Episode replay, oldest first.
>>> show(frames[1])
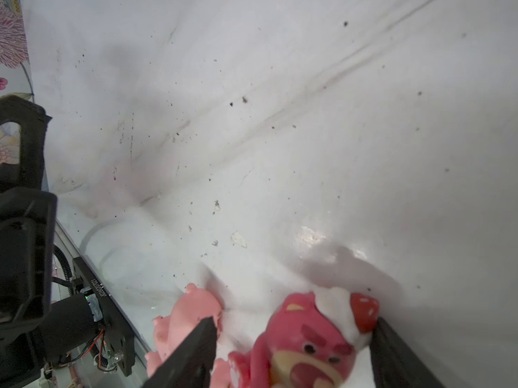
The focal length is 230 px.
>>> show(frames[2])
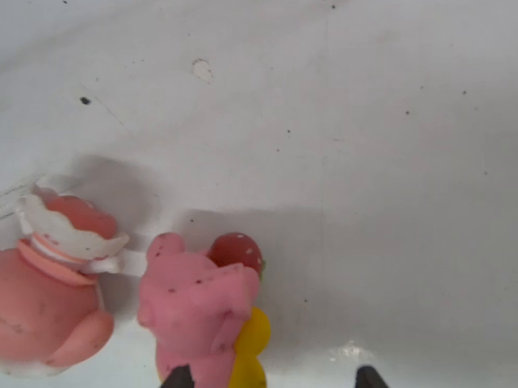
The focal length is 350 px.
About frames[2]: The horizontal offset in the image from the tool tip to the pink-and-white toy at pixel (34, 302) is 7.7 cm left.
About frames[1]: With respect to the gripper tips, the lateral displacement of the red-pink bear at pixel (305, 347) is 0.6 cm right.
